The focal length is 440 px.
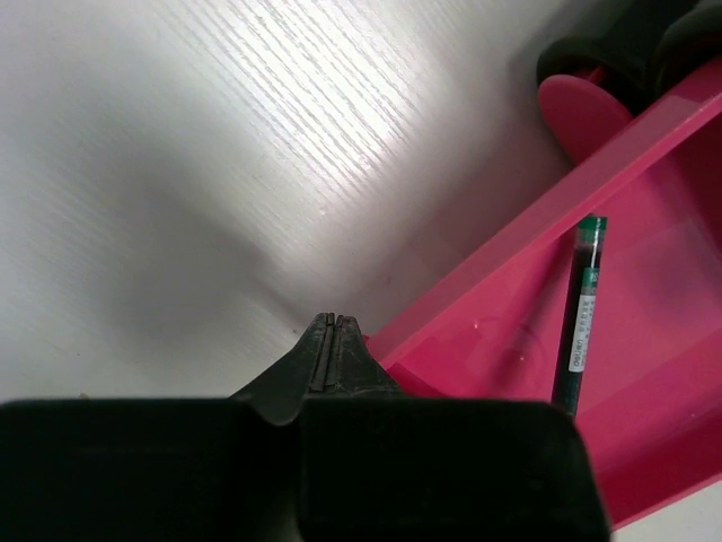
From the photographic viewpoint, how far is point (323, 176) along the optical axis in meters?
0.20

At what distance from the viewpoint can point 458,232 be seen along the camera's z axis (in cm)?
22.3

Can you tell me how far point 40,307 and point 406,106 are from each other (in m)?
0.18

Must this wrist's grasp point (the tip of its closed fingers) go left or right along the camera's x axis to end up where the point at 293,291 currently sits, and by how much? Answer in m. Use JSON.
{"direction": "left", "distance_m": 0.023}

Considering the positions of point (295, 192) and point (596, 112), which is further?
point (295, 192)

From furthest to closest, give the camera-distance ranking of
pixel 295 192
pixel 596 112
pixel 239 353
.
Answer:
pixel 239 353, pixel 295 192, pixel 596 112

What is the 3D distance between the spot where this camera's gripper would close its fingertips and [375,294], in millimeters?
77

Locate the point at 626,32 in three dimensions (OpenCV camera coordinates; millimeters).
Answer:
(99, -88, 158)

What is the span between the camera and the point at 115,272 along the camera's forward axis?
190mm

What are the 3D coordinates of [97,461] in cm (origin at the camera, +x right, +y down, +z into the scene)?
(-1.8, 1.3, 3.2)

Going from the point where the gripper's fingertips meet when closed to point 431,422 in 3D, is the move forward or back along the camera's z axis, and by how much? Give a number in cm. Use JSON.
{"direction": "back", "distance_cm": 11.6}

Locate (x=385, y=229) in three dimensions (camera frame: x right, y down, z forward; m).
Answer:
(0.016, -0.022, 0.213)

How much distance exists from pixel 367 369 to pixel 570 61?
0.15m

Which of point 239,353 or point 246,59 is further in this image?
point 239,353

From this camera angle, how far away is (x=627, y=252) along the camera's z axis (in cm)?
17.0

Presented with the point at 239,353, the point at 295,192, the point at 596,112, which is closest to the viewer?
the point at 596,112

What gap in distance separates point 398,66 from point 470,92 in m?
0.04

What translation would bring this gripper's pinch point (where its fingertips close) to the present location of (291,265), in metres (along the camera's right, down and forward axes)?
(-0.023, -0.021, 0.059)

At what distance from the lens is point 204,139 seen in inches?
7.09

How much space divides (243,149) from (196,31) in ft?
0.15

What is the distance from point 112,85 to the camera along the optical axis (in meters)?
0.17

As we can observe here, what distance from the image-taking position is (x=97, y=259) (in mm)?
186

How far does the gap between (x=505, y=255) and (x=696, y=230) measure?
88 millimetres

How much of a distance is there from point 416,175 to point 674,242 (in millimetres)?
107

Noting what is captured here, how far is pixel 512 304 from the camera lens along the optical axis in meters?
0.18

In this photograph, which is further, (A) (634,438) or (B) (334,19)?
(A) (634,438)

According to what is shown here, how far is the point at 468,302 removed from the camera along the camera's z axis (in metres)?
0.15
